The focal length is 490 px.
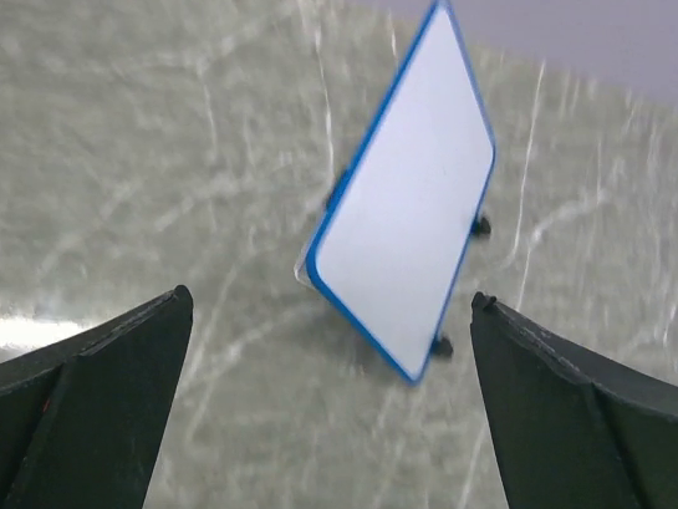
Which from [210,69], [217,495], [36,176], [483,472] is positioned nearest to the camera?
[217,495]

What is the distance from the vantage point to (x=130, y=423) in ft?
0.36

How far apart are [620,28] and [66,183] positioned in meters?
0.68

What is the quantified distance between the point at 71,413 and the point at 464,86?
479 mm

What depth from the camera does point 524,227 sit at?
58.3 cm

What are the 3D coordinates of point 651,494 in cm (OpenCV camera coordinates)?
(4.0, 3.1, 6.1)

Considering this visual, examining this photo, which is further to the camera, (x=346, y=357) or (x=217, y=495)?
(x=346, y=357)

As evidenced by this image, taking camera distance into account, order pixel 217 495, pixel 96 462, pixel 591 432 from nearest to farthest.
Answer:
1. pixel 591 432
2. pixel 96 462
3. pixel 217 495

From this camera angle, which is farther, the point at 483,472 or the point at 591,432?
the point at 483,472

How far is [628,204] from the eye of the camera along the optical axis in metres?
0.66

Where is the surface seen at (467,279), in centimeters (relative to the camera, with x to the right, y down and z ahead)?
(14.1, 2.7, 53.4)

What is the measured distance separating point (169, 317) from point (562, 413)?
9.9 cm

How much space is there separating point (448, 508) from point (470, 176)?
0.33m

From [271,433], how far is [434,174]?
271 millimetres

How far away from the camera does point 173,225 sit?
1.472ft

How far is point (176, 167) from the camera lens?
0.47 meters

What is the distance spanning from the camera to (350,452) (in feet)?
1.44

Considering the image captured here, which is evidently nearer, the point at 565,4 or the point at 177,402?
the point at 177,402

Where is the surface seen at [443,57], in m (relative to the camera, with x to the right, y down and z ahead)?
(0.096, -0.180, 0.440)

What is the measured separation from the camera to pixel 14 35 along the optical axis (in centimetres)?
45.4

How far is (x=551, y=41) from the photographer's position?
0.65 meters

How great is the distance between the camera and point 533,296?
0.56 m

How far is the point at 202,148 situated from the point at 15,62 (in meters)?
0.18
